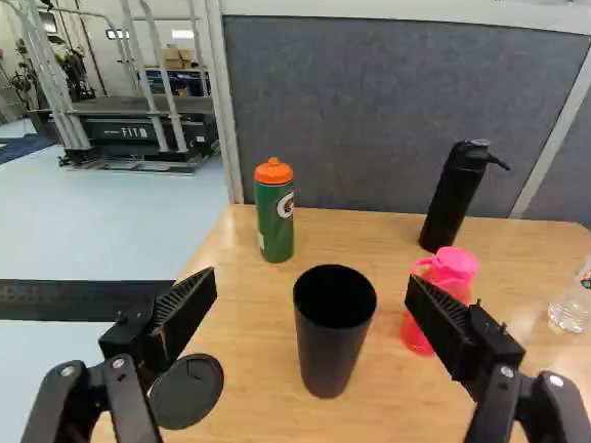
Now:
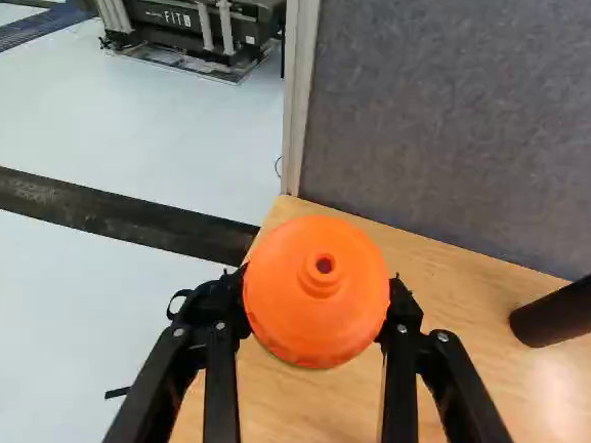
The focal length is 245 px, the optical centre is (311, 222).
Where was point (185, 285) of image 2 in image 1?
hidden
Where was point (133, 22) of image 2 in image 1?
[92, 140]
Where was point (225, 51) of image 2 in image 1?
[180, 150]
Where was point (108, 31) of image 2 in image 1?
[67, 151]
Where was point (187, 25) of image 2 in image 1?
[144, 136]
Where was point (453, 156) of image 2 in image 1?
[339, 140]
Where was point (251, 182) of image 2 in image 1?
hidden
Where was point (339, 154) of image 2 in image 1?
[266, 158]
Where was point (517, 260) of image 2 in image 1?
[422, 214]
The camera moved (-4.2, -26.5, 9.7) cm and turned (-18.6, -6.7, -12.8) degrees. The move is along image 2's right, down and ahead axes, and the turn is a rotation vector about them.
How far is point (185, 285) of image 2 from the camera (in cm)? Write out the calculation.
In image 1: hidden, so can't triangulate
Depth: about 113.7 cm
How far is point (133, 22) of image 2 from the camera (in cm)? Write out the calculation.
In image 1: (92, 140)
Lens distortion: too large to triangulate
Depth: about 219.9 cm
